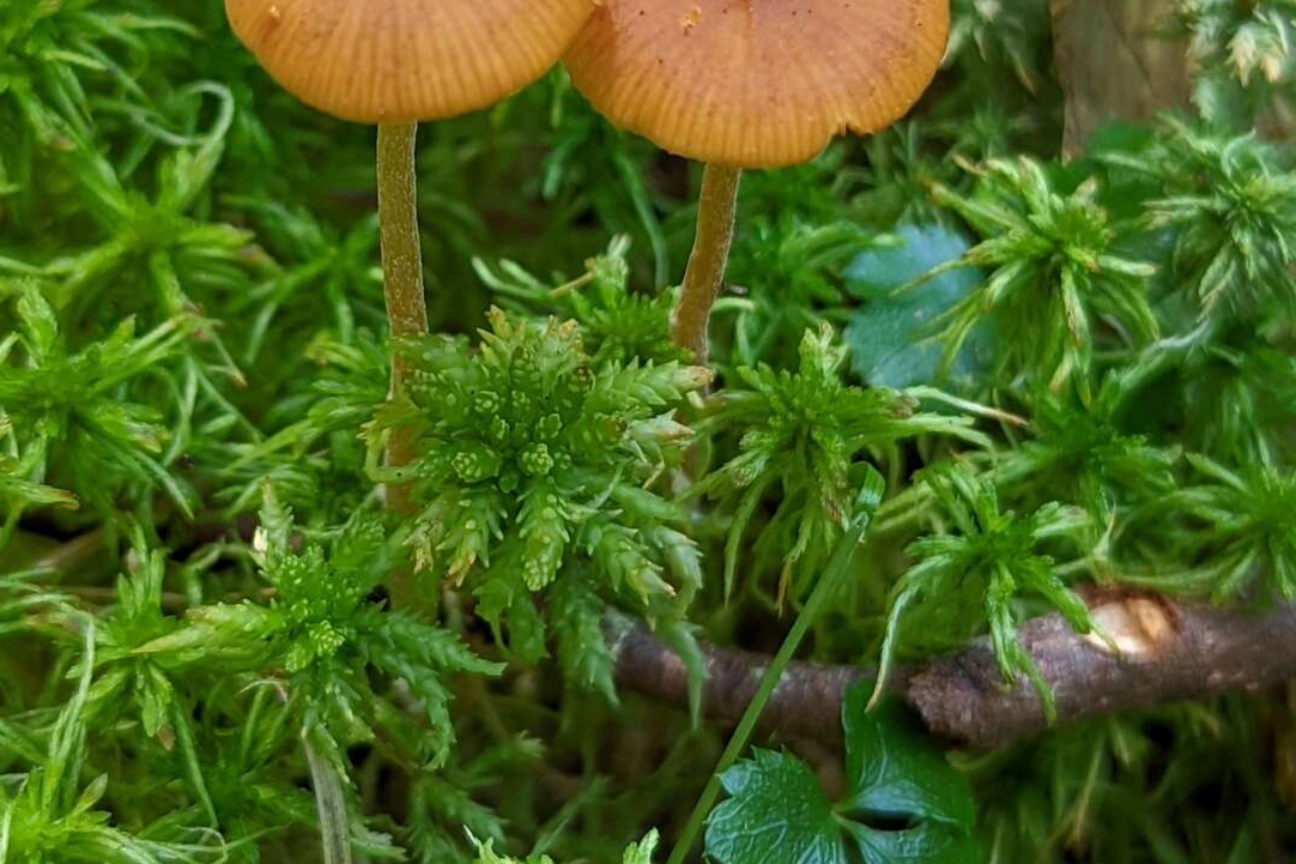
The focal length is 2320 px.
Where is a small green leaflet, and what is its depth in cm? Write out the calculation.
Pixel: (864, 833)
Edge pixels: (704, 835), (983, 863)
Span in pixels = √((983 − 704)² + (863 − 835)²) = 280 px
Actual span ≈ 1.7 cm
Distance from the camera = focal length × actual span / span in pixels = 2320 × 1.7 / 280 = 14.1 cm
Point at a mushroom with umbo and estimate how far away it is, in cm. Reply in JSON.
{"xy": [756, 20], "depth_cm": 13.1}
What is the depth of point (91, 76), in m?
0.173
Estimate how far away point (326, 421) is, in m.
0.152
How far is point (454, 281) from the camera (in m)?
0.176
